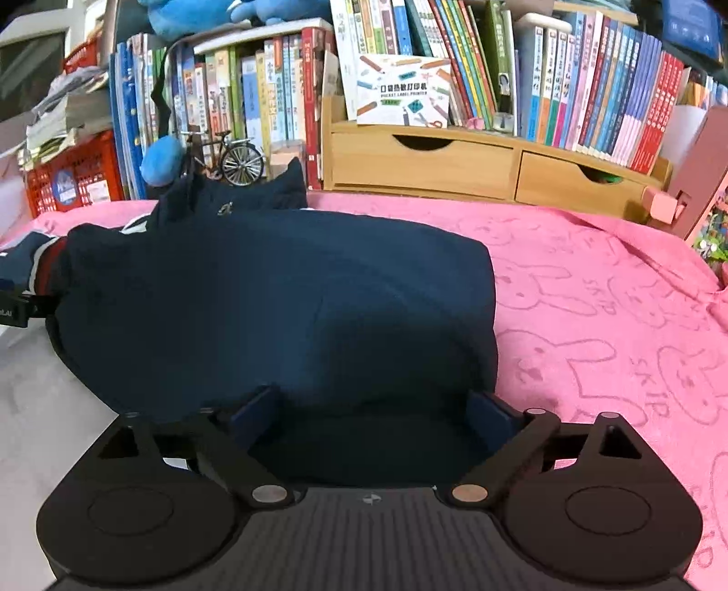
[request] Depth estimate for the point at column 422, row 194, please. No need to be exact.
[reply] ~16 inches.
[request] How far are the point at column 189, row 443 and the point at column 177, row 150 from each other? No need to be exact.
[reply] ~19 inches.
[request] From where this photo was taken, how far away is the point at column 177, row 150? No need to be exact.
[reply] ~16 inches.
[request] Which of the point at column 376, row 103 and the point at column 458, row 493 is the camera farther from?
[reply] The point at column 376, row 103.
